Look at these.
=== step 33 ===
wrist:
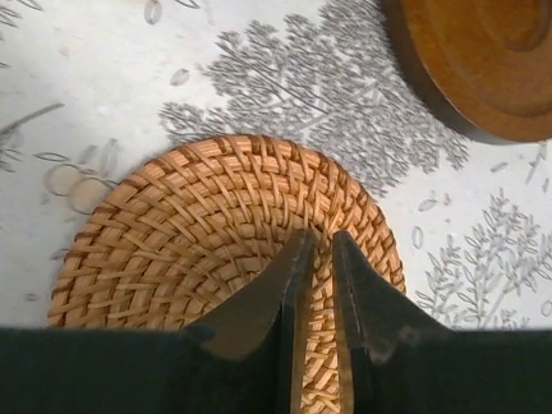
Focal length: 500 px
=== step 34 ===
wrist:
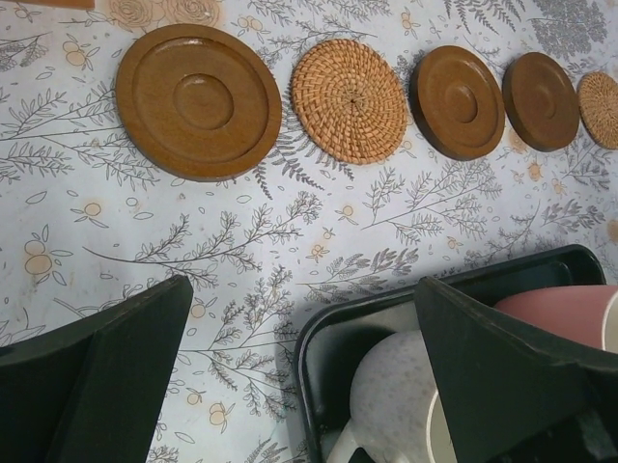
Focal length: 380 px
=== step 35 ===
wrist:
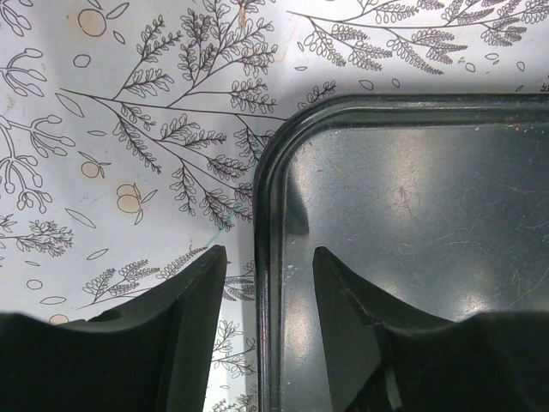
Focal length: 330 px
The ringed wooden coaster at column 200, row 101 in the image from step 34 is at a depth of 10 inches.
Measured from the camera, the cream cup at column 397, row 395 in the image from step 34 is 8 inches away.
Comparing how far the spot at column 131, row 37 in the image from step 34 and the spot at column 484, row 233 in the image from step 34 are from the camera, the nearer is the spot at column 131, row 37 in the image from step 34.
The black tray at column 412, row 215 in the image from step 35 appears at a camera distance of 7 inches.
